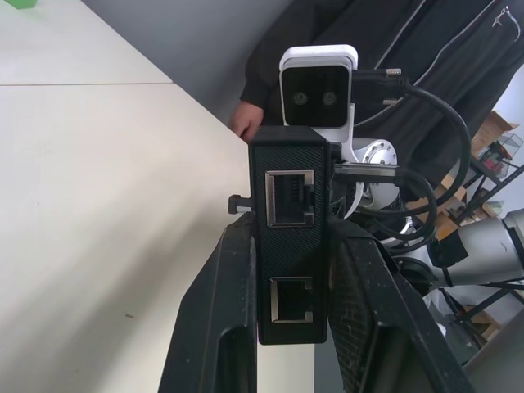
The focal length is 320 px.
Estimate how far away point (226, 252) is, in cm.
7.4
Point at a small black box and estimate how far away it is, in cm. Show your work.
Position in the image: (290, 171)
Opposite edges: (254, 236), (326, 233)
Span in the image = √((326 − 254)² + (236 − 233)²) = 72 px
Physical span ≈ 1.9 cm
Distance = focal length × physical span ÷ span in the image = 320 × 1.9 ÷ 72 = 8.4 cm
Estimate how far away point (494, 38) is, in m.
0.645
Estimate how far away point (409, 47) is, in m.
0.659
